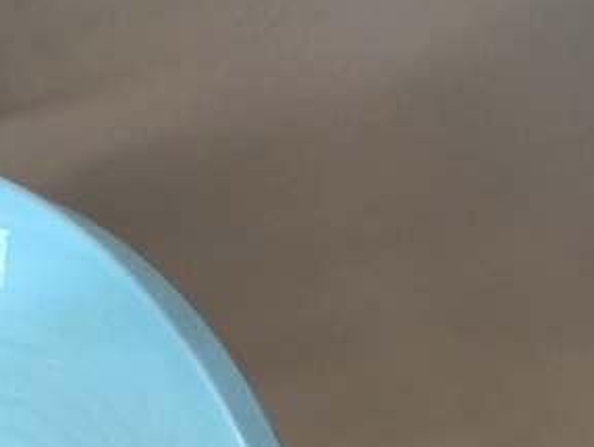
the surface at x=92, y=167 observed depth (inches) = 18.0
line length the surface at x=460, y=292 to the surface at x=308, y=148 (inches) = 4.7
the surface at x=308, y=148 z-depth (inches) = 17.4
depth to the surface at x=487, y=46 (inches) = 16.4
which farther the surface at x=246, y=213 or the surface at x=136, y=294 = surface at x=246, y=213
